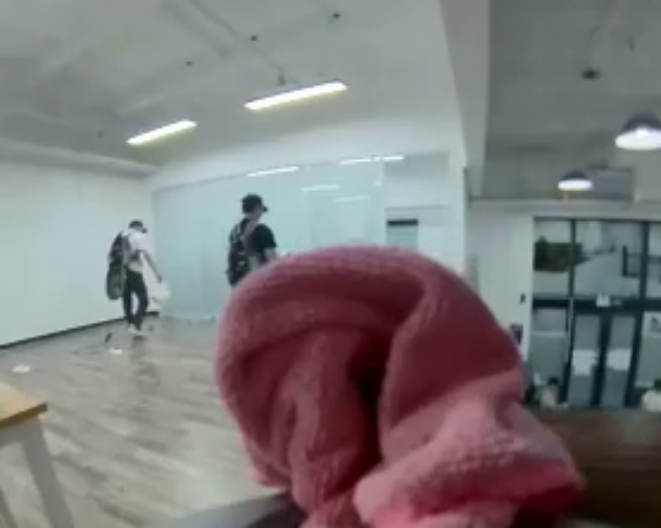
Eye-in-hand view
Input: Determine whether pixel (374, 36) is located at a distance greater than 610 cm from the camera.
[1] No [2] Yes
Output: 1
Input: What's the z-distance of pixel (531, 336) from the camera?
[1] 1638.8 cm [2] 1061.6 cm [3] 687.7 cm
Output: 3
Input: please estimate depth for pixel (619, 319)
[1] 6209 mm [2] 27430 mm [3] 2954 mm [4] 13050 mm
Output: 1
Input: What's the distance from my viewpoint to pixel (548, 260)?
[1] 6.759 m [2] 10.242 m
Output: 1
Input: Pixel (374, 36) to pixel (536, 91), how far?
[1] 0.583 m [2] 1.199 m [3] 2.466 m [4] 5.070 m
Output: 3
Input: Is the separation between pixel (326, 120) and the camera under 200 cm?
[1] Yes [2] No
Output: 2
